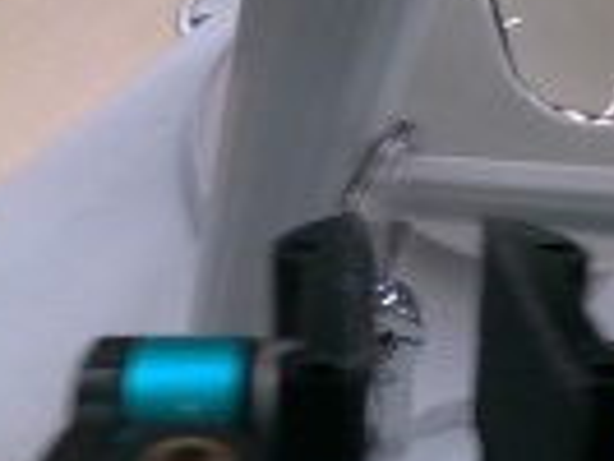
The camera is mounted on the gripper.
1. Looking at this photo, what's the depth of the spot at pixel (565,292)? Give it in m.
about 0.090 m
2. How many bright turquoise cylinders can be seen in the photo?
One
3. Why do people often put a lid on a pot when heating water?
A lid traps heat and steam, so the water boils sooner.
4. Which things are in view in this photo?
Black gripper fingers, a bright turquoise cylinder, grey metal tubes or bars, and a small shiny metal piece.
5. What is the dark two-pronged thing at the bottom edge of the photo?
A robot gripper
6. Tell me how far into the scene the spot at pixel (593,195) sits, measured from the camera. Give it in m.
about 0.086 m
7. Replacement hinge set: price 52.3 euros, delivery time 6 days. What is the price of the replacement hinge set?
52.3 euros
